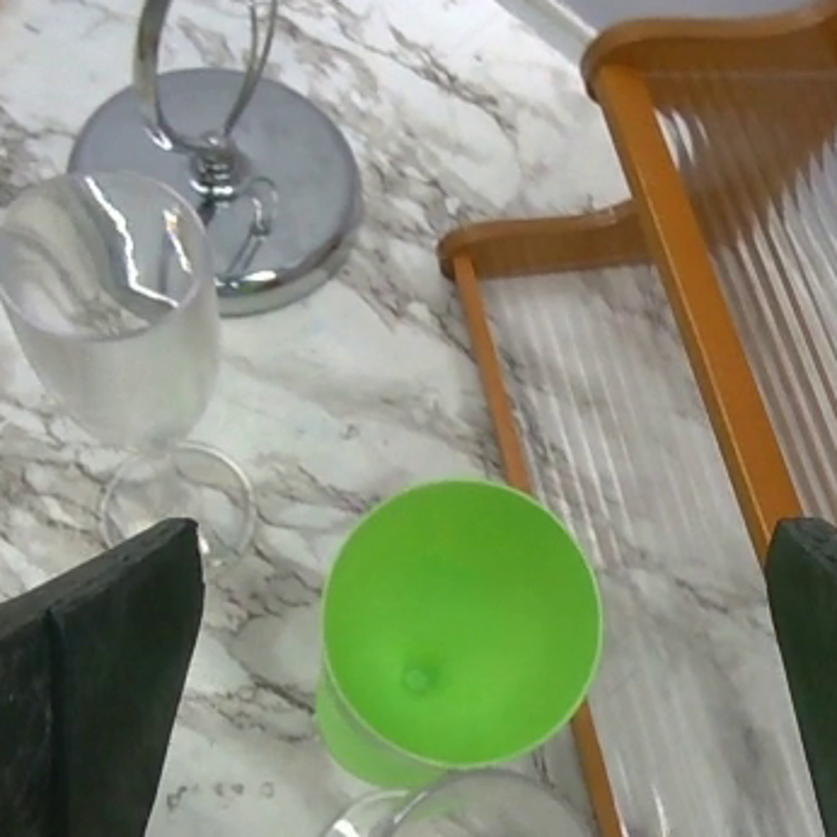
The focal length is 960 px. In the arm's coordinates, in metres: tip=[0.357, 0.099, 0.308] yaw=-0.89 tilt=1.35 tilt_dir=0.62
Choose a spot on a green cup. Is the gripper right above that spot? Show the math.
Green cup: at (463, 596)
Going straight down, the gripper lands at: (345, 761)
Offset right in the image: about 0.031 m
Offset up in the image: about 0.046 m
Image right, in the arm's axes = (cos(yaw), sin(yaw)) = (cos(-0.89), sin(-0.89)) = (0.629, -0.777)
Image up, in the arm's axes = (-sin(yaw), cos(yaw)) = (0.777, 0.629)
Move = offset right * image right + offset up * image up = 0.031 * (0.629, -0.777) + 0.046 * (0.777, 0.629) = (0.055, 0.005) m
New position = tip + move = (0.357, 0.099) + (0.055, 0.005) = (0.412, 0.104) m
Length of the move = sqrt(0.055^2 + 0.005^2) = 0.055 m
Lined up (within 0.02 m)? 0.055 >= 0.02, so no
